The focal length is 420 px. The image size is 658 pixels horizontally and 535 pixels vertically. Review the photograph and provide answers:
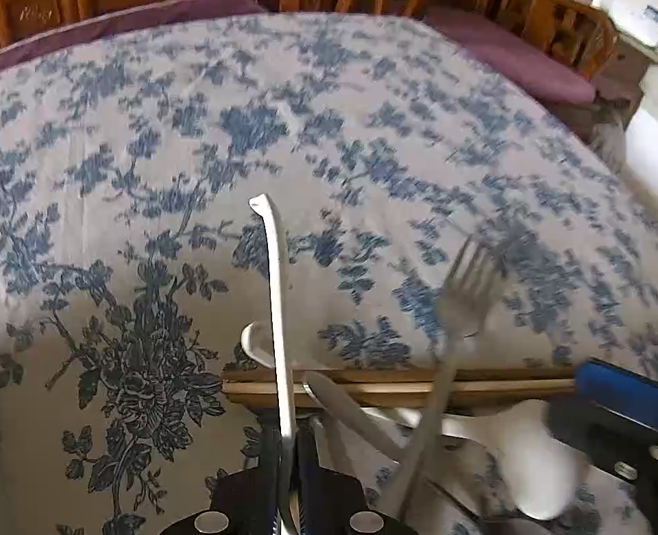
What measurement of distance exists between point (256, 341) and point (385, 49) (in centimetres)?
41.8

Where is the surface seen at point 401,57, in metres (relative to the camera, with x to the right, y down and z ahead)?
(0.088, -0.246, 0.443)

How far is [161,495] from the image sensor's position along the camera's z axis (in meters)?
0.13

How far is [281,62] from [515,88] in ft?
0.95

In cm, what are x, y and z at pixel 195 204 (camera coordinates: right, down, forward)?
(-7.6, -3.8, 23.4)

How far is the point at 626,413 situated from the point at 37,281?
27.1cm

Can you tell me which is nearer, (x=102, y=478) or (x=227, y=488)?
(x=227, y=488)

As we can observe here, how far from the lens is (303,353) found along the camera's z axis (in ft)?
0.60

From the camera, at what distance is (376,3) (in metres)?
0.74

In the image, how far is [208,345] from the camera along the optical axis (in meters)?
0.18

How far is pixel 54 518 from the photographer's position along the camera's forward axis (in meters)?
0.12

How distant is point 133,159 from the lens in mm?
256

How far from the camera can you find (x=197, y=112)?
0.30 metres

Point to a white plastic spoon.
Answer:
(279, 307)

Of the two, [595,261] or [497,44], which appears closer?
[595,261]

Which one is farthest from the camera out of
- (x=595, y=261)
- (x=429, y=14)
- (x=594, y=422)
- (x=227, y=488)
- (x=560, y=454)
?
(x=429, y=14)

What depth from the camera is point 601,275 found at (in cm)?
26.0

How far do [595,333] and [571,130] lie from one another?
3.411ft
